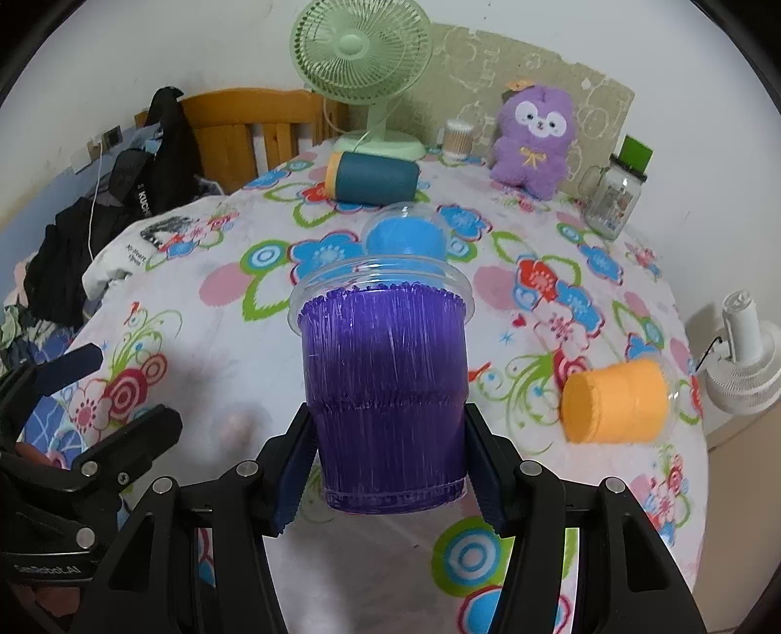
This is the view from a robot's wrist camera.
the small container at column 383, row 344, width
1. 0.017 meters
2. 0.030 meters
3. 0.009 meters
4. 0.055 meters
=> 4
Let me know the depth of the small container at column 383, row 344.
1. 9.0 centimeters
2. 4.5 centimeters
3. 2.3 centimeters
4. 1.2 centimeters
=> 1
